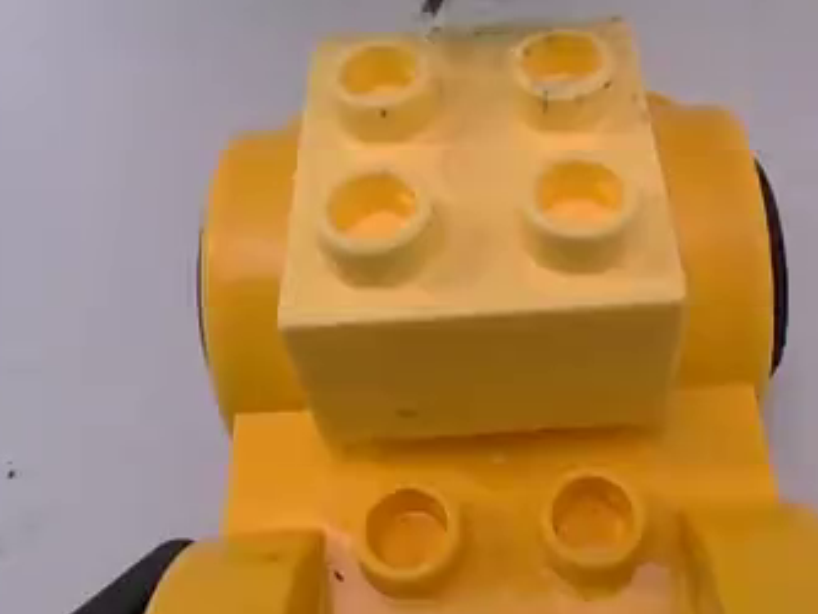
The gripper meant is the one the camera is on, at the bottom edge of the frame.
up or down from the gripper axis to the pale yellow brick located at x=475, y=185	up
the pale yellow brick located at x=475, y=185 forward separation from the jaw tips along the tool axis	0.007 m
